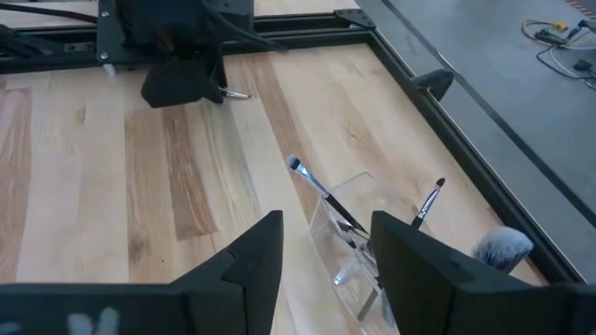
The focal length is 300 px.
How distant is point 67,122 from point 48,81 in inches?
3.23

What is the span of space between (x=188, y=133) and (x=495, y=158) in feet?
5.726

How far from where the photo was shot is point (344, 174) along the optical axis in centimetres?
36.1

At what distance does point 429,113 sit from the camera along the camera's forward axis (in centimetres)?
42.9

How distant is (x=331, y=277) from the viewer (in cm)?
28.7

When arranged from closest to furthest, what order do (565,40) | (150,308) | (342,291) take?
(150,308) → (342,291) → (565,40)

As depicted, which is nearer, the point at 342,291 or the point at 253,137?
the point at 342,291

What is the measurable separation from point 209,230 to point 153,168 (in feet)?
0.326

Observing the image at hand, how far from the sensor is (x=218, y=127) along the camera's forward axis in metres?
0.377

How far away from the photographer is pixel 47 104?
36.0 centimetres

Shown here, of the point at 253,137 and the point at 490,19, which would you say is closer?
the point at 253,137

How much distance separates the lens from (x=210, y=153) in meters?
0.353

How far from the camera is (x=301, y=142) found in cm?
38.0

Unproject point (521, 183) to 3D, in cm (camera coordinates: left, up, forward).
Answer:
(-115.4, -8.1, 154.9)

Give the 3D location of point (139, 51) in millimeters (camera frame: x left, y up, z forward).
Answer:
(218, 159, 408)

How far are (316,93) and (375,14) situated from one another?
91.05 inches

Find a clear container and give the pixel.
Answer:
[361,248]

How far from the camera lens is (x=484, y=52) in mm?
2251
